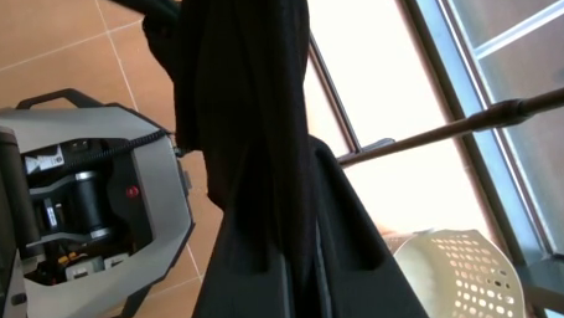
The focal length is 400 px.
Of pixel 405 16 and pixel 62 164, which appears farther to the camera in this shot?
pixel 405 16

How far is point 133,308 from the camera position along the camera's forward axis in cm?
96.3

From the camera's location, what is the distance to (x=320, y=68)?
4.269 ft

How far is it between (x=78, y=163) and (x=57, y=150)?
6.5 cm

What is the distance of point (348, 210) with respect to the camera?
0.322 feet

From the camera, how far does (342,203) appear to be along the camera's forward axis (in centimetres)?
9.9

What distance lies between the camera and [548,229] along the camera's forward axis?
1.389 m

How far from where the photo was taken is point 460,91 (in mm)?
1352

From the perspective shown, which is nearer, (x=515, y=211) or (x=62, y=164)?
(x=62, y=164)

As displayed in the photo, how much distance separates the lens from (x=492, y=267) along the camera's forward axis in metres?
1.197

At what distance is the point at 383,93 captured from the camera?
1319mm

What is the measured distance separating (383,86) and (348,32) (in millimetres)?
207

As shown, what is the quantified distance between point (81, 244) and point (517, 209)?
53.29 inches

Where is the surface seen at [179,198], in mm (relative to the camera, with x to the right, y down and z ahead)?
(-263, 98, 996)

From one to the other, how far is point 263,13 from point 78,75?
1.349 metres

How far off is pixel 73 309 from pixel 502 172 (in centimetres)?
135.8

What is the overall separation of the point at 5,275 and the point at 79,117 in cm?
70.9

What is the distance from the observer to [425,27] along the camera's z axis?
1345mm

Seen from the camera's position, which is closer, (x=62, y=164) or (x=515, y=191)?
(x=62, y=164)

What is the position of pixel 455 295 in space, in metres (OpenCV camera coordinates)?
(0.544, 0.428, 1.289)

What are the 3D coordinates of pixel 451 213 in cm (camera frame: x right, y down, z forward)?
(55.5, 17.7, 135.1)
